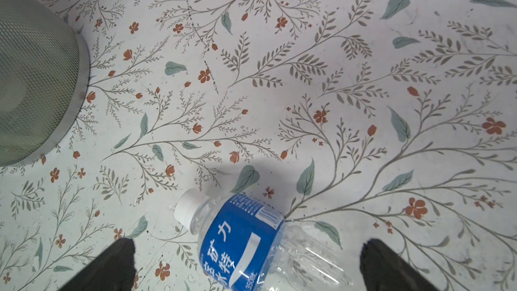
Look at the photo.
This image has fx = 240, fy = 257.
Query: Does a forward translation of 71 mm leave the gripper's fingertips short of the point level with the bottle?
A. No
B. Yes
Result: A
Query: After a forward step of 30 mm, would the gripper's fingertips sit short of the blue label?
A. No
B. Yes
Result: B
